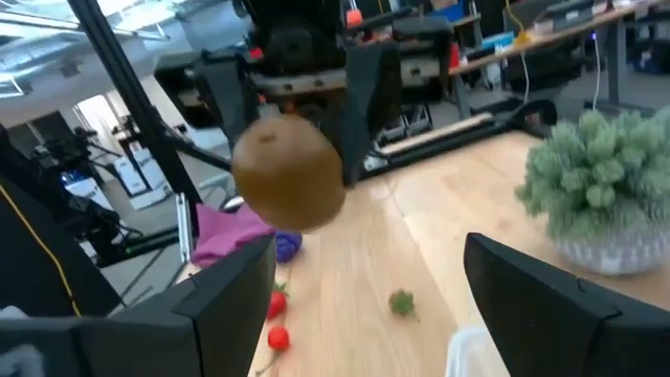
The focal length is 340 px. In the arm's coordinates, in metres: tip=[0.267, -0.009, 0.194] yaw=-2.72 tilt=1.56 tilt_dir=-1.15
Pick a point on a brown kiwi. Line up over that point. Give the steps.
Brown kiwi: pixel (287, 162)
Going straight down, the gripper lands: below the image
Offset right in the image: about -0.025 m
Offset up in the image: about 0.043 m
Image right, in the arm's axes = (cos(yaw), sin(yaw)) = (cos(-2.72), sin(-2.72)) = (-0.912, -0.409)
Image up, in the arm's axes = (-sin(yaw), cos(yaw)) = (0.409, -0.912)
Move = offset right * image right + offset up * image up = -0.025 * (-0.912, -0.409) + 0.043 * (0.409, -0.912) = (0.040, -0.029) m
Goal = tip + move = (0.267, -0.009) + (0.040, -0.029) = (0.307, -0.038) m
Distance to move = sqrt(0.040^2 + (-0.029)^2) = 0.049 m
Lined up already (within 0.02 m)? 0.049 >= 0.02, so no
